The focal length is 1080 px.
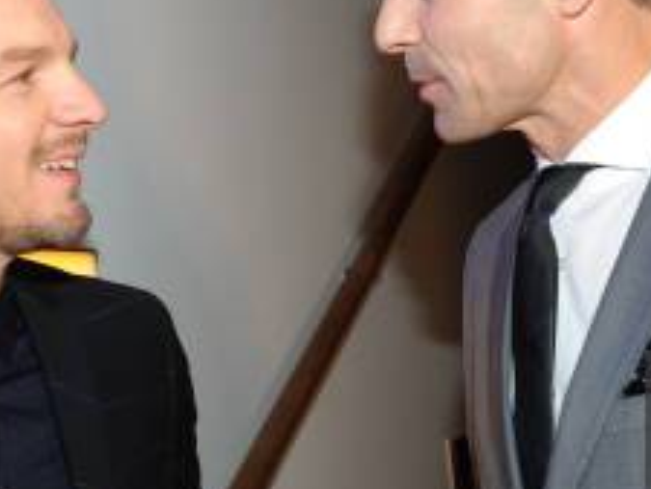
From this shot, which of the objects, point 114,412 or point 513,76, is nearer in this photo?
point 513,76

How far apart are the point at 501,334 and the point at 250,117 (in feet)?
5.38

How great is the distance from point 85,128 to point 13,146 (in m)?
0.12

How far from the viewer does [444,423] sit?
392cm

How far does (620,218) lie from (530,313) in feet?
0.54

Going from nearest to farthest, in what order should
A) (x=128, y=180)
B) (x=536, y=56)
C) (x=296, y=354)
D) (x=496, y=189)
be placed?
(x=536, y=56) < (x=128, y=180) < (x=296, y=354) < (x=496, y=189)

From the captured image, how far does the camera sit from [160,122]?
8.30 feet

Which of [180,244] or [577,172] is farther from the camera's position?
[180,244]

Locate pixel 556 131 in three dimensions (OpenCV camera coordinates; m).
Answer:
(0.30, -0.15, 1.38)

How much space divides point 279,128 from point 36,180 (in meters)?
1.47

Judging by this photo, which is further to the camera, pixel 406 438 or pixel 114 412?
pixel 406 438

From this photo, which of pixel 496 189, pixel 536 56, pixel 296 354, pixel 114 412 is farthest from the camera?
pixel 496 189

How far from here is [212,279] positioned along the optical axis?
264 centimetres

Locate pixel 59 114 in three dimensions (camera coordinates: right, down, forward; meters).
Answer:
(-0.39, -0.19, 1.70)

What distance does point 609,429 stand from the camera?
114 cm

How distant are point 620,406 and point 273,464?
5.09 feet

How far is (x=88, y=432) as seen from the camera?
65.2 inches

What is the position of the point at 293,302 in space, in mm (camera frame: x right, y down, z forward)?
(-80, 158, 3018)

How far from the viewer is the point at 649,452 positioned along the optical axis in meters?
1.10

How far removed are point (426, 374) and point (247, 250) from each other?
123 cm

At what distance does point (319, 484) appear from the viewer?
3003mm

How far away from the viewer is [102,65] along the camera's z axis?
93.0 inches

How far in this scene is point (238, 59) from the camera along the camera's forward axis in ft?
9.56
